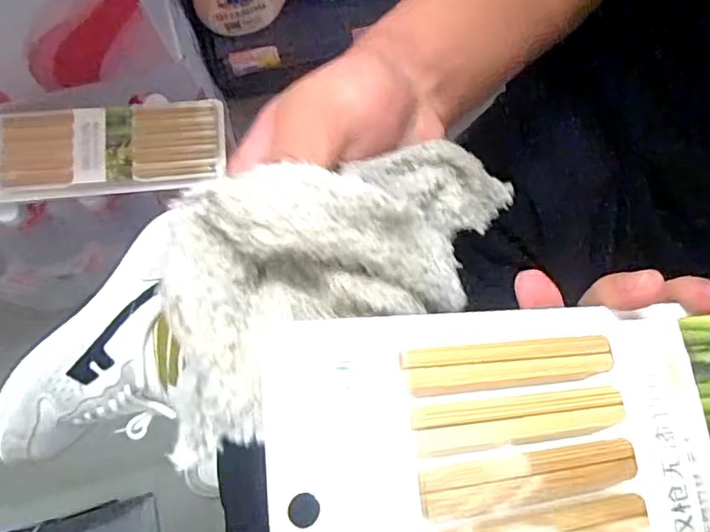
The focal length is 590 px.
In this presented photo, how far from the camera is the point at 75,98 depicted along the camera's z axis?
2.566 ft

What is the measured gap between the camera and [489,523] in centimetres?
17.5

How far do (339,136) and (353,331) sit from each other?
3.10 inches

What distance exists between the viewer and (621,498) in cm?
19.0

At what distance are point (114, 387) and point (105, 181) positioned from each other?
0.995 ft

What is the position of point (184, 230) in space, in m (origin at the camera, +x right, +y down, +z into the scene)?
(-0.058, -0.012, 0.204)

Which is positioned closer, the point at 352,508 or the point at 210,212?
the point at 352,508

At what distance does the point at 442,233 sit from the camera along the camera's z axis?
25.3cm

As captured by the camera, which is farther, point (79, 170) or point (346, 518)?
point (79, 170)

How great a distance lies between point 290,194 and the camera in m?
0.20

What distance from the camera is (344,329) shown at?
190 mm

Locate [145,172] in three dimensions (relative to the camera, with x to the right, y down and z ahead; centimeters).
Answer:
(-23.8, -10.7, 68.3)

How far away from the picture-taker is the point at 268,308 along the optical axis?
208 millimetres

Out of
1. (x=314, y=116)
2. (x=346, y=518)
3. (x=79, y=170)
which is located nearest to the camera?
(x=346, y=518)

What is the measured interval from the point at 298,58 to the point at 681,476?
0.87 m

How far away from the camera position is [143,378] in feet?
1.46

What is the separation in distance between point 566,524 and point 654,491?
3.7 cm

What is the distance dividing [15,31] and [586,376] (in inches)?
27.17

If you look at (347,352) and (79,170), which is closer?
(347,352)

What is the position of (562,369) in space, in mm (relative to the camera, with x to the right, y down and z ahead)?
(71, 35, 196)

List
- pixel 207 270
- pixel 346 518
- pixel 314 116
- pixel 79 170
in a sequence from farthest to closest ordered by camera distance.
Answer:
pixel 79 170, pixel 314 116, pixel 207 270, pixel 346 518

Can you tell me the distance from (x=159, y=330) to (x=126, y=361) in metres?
0.03

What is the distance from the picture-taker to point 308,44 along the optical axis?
0.94 metres
